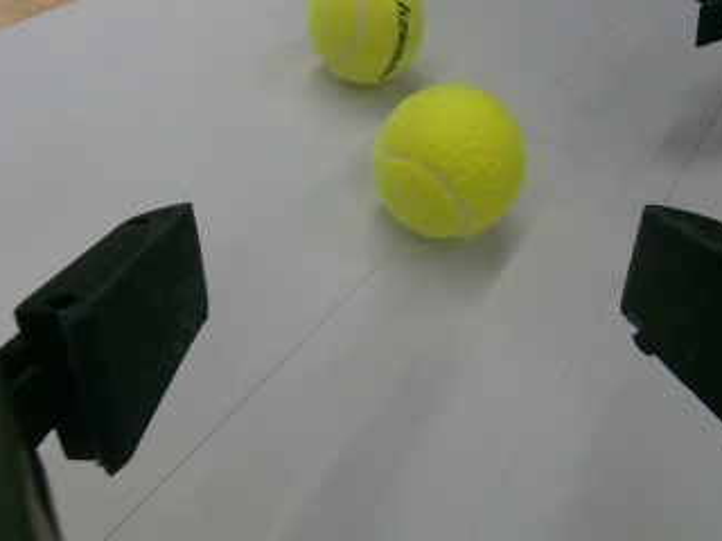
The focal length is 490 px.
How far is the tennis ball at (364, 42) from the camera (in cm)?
27.7
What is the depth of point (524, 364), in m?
0.199
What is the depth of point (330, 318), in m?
0.204
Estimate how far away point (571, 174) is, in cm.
27.1
